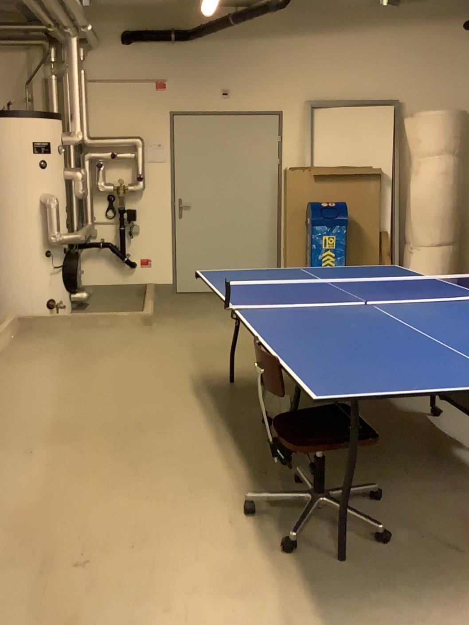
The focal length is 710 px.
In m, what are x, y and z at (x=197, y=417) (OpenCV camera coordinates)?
(-0.22, 0.62, 4.22)

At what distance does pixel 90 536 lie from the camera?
2935mm

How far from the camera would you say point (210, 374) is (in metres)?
4.97

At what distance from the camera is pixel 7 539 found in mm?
2892

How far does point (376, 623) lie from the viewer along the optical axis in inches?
95.7

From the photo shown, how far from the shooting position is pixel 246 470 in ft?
11.7

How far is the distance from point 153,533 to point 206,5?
3.59 metres

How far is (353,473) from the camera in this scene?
11.6ft

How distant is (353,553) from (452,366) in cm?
83

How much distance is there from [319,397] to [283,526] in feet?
2.71

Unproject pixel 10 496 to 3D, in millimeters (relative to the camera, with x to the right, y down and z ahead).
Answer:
(-1018, 838, 3243)

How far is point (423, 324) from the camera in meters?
3.36

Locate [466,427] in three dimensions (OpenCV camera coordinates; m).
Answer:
(1.28, 0.63, 3.98)

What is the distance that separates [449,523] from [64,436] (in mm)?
2048

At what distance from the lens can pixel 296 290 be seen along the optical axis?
3.77 meters

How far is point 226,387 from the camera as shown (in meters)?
4.71
